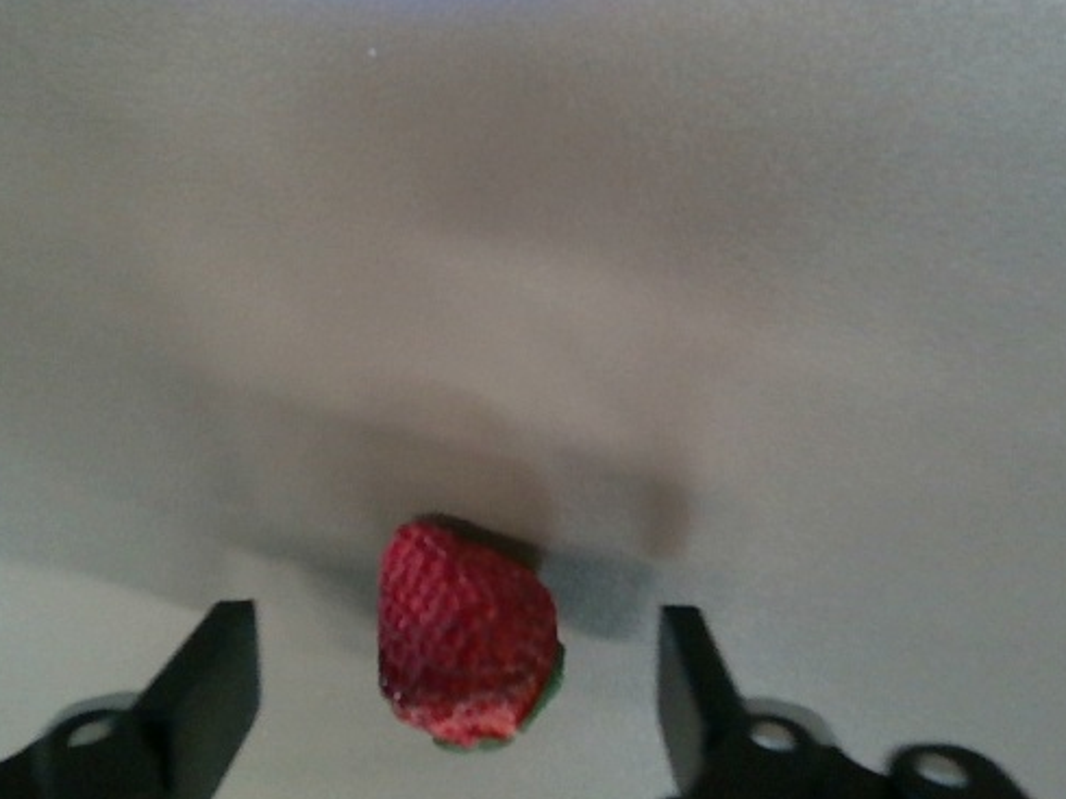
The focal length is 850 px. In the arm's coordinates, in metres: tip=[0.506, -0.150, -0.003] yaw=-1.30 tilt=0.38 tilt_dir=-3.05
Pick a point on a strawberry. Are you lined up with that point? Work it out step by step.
Strawberry: at (468, 630)
Going straight down, the gripper lands at: (465, 636)
Gap right in the image: about 0.003 m
Gap up in the image: about 0.020 m
Image right, in the arm's axes = (cos(yaw), sin(yaw)) = (cos(-1.30), sin(-1.30)) = (0.267, -0.964)
Image up, in the arm's axes = (-sin(yaw), cos(yaw)) = (0.964, 0.267)
Move = gap right * image right + gap up * image up = 0.003 * (0.267, -0.964) + 0.020 * (0.964, 0.267) = (0.020, 0.002) m
New position = tip + move = (0.506, -0.150) + (0.020, 0.002) = (0.526, -0.148) m
Length of the move = sqrt(0.020^2 + 0.002^2) = 0.02010 m
Lined up (within 0.02 m)? 0.02010 >= 0.02, so no
